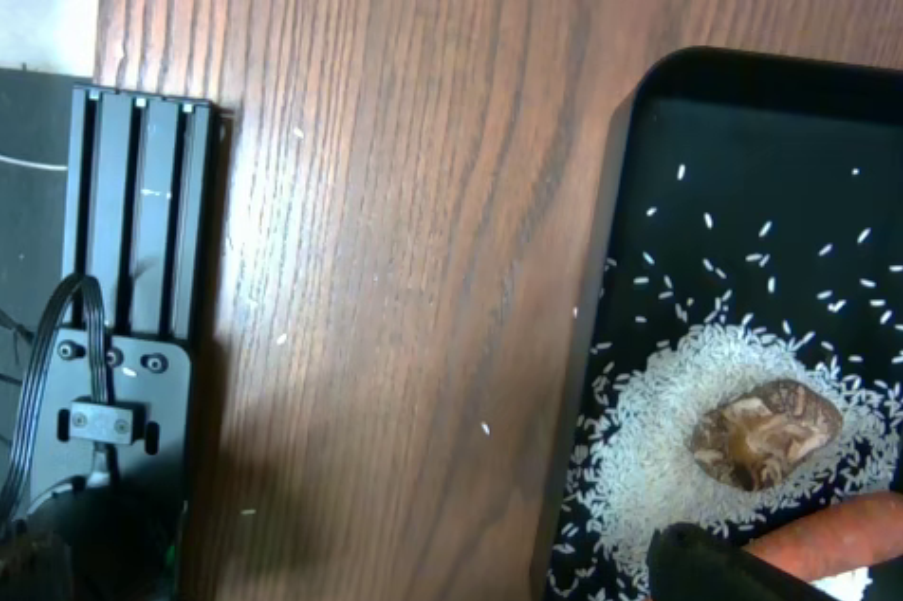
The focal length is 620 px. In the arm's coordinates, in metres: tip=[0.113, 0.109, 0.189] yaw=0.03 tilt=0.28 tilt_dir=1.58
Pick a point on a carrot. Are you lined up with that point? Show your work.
Carrot: pixel (869, 541)
Spot straight below the gripper: (357, 338)
Error right in the image ≈ 0.234 m
Error up in the image ≈ -0.085 m
Image right, in the arm's axes = (cos(yaw), sin(yaw)) = (cos(0.03), sin(0.03)) = (1.000, 0.030)
Image up, in the arm's axes = (-sin(yaw), cos(yaw)) = (-0.030, 1.000)
Move = error right × image right + error up × image up = 0.234 × (1.000, 0.030) + (-0.085) × (-0.030, 1.000) = (0.237, -0.078) m
Goal = tip + move = (0.113, 0.109) + (0.237, -0.078) = (0.350, 0.031) m
Distance to move = √(0.237² + (-0.078)²) = 0.250 m
Lined up (within 0.02 m)? 0.250 ≥ 0.02, so no
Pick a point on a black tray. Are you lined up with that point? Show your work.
Black tray: pixel (623, 285)
Spot straight below the gripper: (357, 338)
Error right in the image ≈ 0.123 m
Error up in the image ≈ 0.027 m
Image right, in the arm's axes = (cos(yaw), sin(yaw)) = (cos(0.03), sin(0.03)) = (1.000, 0.030)
Image up, in the arm's axes = (-sin(yaw), cos(yaw)) = (-0.030, 1.000)
Move = error right × image right + error up × image up = 0.123 × (1.000, 0.030) + 0.027 × (-0.030, 1.000) = (0.122, 0.031) m
Goal = tip + move = (0.113, 0.109) + (0.122, 0.031) = (0.235, 0.140) m
Distance to move = √(0.122² + 0.031²) = 0.126 m
Lined up (within 0.02 m)? 0.126 ≥ 0.02, so no
